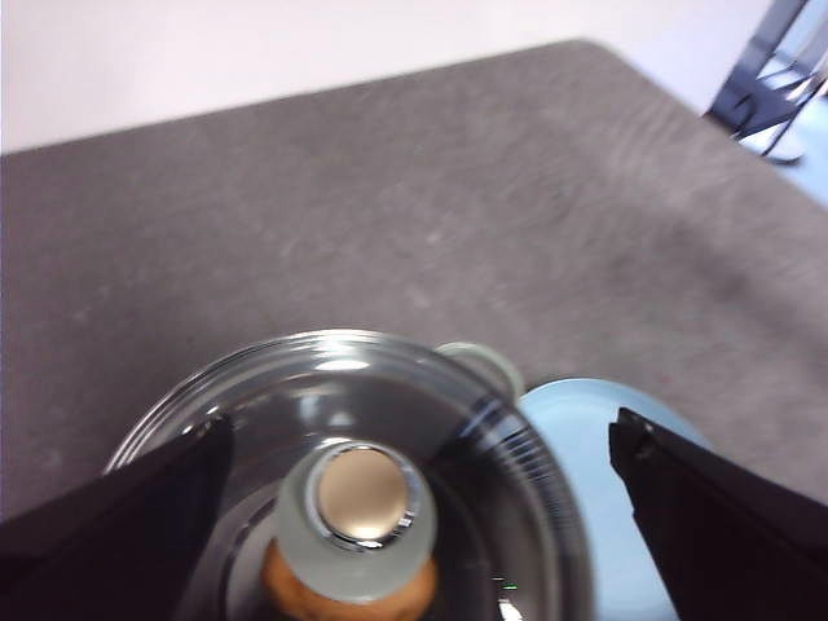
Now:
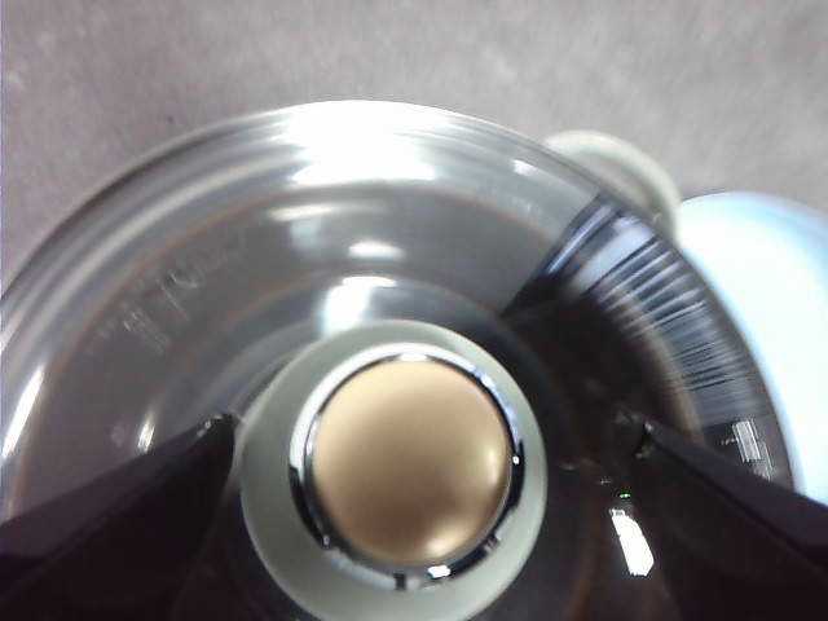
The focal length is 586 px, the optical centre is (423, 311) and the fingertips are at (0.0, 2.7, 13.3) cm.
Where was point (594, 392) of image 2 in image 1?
[485, 512]
